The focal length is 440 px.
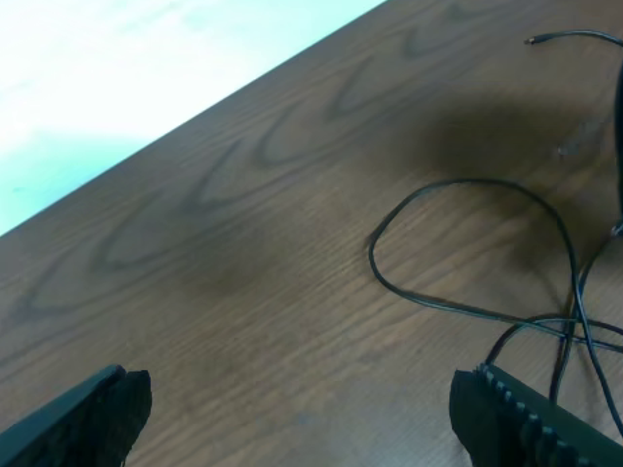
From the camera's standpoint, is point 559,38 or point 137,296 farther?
point 559,38

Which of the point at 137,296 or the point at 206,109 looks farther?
the point at 206,109

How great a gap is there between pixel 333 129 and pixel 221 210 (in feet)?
0.526

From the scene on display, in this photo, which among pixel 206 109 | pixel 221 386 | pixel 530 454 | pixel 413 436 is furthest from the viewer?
pixel 206 109

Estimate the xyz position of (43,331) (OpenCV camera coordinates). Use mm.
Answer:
(-266, 97, 423)

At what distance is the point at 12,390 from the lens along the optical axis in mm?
401

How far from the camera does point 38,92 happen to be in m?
0.387

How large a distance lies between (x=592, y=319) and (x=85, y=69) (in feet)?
1.713

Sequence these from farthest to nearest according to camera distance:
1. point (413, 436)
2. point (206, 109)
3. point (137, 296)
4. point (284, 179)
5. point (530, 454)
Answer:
point (206, 109) → point (284, 179) → point (137, 296) → point (413, 436) → point (530, 454)

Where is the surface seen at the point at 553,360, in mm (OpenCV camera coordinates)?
(215, 113, 390)

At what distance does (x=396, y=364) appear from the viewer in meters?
0.395

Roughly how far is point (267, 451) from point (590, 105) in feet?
1.666

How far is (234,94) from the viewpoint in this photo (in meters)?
0.540

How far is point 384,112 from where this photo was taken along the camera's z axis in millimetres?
518

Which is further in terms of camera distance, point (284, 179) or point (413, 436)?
point (284, 179)

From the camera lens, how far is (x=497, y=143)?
492 mm

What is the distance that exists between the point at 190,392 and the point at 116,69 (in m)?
0.316

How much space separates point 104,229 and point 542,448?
1.573 ft

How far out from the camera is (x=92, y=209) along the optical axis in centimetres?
48.0

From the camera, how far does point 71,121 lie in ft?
1.405

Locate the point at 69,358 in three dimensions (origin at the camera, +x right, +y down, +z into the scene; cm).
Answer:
(-23.3, 12.0, 41.1)

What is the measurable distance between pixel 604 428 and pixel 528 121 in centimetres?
32.1

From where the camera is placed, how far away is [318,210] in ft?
1.529
